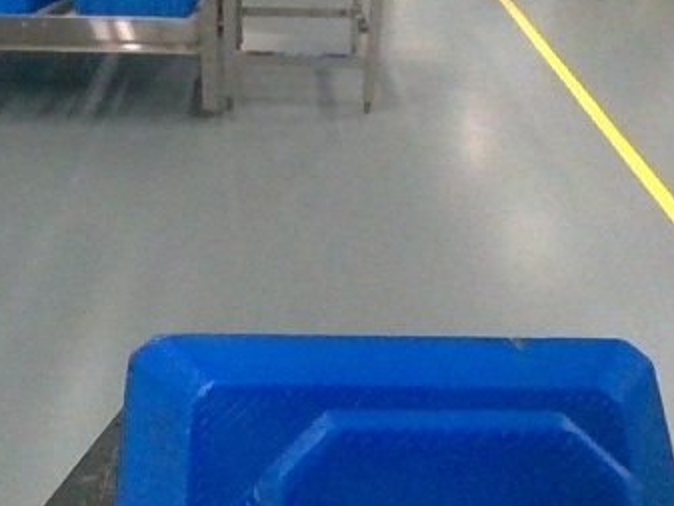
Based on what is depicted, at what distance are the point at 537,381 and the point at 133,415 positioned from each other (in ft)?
0.111

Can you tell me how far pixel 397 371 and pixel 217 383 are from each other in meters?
0.015

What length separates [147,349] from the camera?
71 millimetres

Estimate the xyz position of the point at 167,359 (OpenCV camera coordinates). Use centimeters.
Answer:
(-1.4, 0.9, 6.8)

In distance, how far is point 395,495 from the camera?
0.207ft

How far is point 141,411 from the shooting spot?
6.7 cm

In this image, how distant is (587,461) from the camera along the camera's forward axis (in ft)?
0.217

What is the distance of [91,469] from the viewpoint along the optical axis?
0.072 m

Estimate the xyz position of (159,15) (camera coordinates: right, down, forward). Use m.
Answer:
(-0.516, -0.691, 2.303)

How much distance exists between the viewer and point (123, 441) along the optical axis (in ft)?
0.224

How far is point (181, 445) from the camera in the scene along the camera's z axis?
0.064 m

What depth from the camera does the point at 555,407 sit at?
0.224 ft

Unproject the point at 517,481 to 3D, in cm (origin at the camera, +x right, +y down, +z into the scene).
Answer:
(1.4, 1.8, 6.5)

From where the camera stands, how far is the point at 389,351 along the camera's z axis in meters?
0.069
